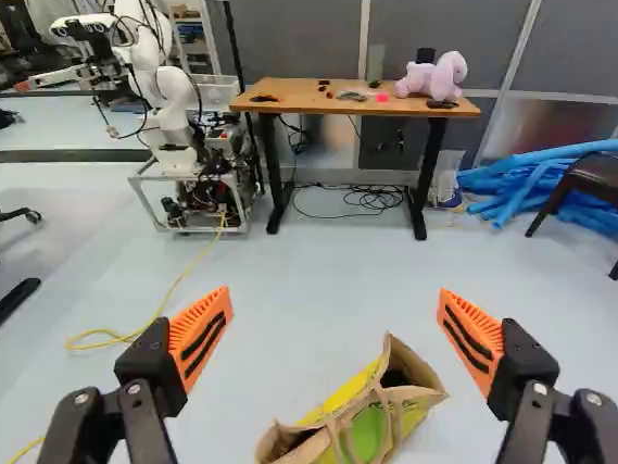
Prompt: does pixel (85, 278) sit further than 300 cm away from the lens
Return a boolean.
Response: False

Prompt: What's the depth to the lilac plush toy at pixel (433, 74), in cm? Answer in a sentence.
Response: It's about 114.0 cm away.

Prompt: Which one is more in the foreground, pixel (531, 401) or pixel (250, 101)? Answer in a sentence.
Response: Pretty sure it's pixel (531, 401).

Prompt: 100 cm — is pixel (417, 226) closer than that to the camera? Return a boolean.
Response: False

